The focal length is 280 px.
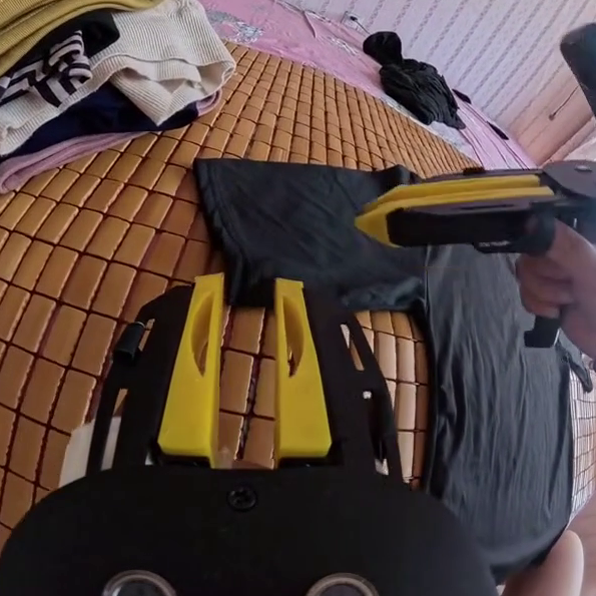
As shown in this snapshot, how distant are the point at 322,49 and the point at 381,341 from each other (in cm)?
84.9

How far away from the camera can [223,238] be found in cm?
22.1

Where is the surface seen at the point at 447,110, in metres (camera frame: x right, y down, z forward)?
(0.476, -0.546, 0.680)

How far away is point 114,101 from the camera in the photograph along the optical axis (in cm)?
16.2

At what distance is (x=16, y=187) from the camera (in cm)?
15.7

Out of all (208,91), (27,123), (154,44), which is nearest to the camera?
(27,123)

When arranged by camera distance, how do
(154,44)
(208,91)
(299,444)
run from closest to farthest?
(299,444), (154,44), (208,91)

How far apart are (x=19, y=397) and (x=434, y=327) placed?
14.12 inches

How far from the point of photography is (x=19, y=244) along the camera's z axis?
14.8cm

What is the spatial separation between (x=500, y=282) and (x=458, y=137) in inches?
22.91

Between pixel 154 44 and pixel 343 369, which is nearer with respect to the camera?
pixel 343 369

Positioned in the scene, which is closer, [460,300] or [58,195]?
[58,195]

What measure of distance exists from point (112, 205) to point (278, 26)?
90.9cm

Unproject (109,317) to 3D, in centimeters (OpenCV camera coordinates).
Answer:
(-12.8, 1.5, 16.5)

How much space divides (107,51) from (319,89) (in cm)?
43.1

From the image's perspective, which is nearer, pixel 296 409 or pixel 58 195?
pixel 296 409

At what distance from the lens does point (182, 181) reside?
23.6 centimetres

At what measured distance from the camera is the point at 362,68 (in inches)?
26.55

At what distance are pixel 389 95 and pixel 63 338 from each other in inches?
32.97

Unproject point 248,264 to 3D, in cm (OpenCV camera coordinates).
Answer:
(-3.9, -2.6, 21.9)

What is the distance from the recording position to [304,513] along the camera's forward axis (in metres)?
0.047

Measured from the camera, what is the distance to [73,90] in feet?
0.396

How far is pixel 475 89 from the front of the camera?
131.3 cm
